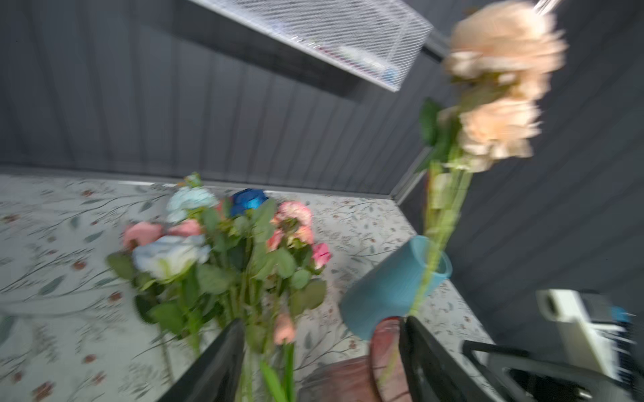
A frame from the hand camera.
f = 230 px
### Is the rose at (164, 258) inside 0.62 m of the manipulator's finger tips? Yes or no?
Yes

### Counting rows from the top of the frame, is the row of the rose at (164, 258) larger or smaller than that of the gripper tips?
The row number is smaller for the rose at (164, 258).

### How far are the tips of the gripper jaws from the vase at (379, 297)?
0.310 m in a straight line.

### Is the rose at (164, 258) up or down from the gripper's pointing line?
For pointing at the rose at (164, 258), the required vertical shift in the gripper's own frame is down.

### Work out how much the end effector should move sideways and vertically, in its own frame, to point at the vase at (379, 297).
It's 0.095 m to the right and 0.215 m down in the gripper's frame.

